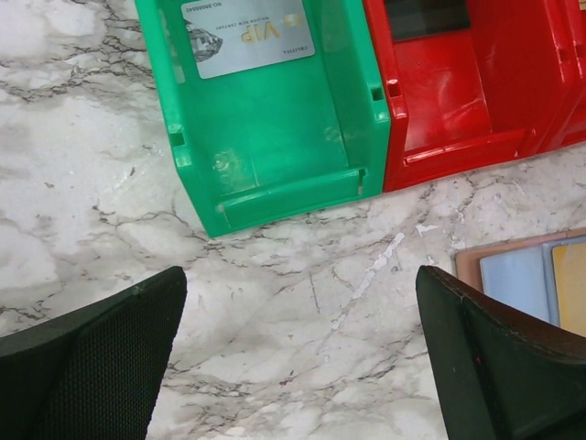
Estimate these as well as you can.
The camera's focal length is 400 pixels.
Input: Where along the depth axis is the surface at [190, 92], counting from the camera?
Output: 290 millimeters or so.
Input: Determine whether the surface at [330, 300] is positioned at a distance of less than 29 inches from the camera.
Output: yes
